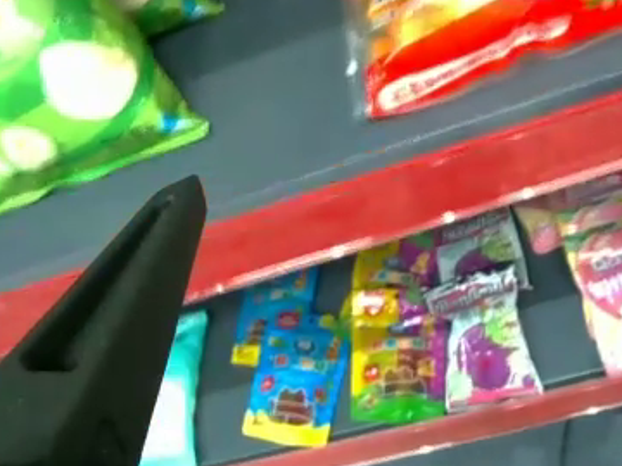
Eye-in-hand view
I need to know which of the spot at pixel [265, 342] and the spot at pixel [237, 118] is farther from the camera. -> spot at pixel [265, 342]
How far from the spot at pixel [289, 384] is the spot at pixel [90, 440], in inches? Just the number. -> 25.1
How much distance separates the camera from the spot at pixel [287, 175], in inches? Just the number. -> 12.8
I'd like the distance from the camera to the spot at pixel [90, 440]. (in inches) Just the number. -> 3.2
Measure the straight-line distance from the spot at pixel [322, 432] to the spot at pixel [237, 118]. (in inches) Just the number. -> 16.6
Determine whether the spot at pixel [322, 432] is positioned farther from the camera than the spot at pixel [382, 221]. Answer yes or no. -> yes
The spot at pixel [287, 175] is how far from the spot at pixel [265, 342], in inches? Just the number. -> 17.3
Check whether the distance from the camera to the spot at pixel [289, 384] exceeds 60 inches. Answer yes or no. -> no
